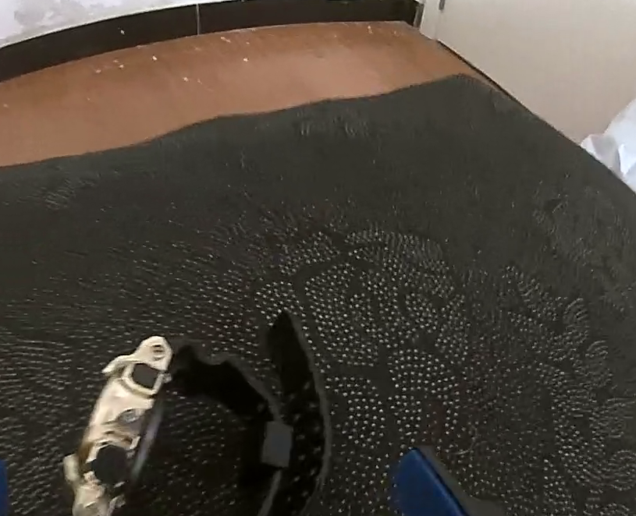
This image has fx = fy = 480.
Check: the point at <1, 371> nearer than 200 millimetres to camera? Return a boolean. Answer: true
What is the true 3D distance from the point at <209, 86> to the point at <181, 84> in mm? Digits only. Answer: 71
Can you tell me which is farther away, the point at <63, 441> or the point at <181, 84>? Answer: point at <181, 84>
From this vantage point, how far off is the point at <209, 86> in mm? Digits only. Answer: 1128
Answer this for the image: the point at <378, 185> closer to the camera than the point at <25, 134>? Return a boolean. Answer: true
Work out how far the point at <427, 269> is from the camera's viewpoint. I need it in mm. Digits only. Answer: 209
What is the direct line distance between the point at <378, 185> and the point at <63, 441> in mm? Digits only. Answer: 185
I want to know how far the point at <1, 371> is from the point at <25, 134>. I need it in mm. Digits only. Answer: 1015
